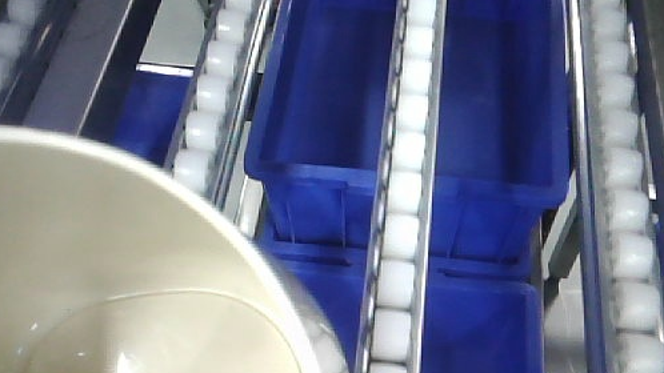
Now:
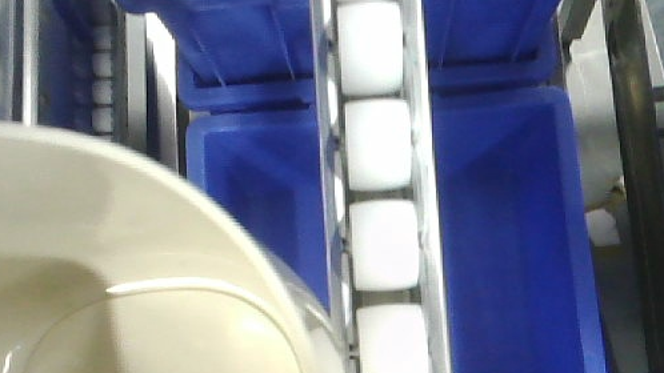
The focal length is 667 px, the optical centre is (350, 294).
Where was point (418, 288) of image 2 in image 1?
[411, 307]
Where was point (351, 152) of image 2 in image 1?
[387, 238]
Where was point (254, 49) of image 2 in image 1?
[322, 219]
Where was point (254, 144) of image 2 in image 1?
[305, 286]
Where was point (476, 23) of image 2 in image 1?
[475, 229]
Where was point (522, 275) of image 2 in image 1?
out of view
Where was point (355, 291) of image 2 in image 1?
[378, 303]
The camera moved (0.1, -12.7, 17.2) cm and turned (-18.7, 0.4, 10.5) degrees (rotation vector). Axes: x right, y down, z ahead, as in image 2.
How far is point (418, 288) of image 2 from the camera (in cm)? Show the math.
Same point in image 1: (411, 307)
Lens distortion: small
Corrected for the turn = (411, 307) rotated by (18.7, -0.4, -10.5) degrees = (390, 72)
Disparity in y = 72 - 288 = -216 px
Pixels from centre = 72 - 294 = -222 px
Depth = (focal length * move down - pixels from centre * move ahead) / disparity = (667 * (-12.7) - (-222) * 17.2) / (-216) = (-8470.9 - (-3818.4)) / (-216) = -4652.5 / (-216) = 21.5 cm
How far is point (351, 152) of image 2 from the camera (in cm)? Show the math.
Same point in image 1: (387, 238)
Lens distortion: small
Corrected for the turn = (387, 238) rotated by (18.7, -0.4, -10.5) degrees = (352, -1)
Disparity in y = -1 - 152 = -153 px
Pixels from centre = -1 - 294 = -295 px
Depth = (focal length * move down - pixels from centre * move ahead) / disparity = (667 * (-12.7) - (-295) * 17.2) / (-153) = (-8470.9 - (-5074)) / (-153) = -3396.9 / (-153) = 22.2 cm
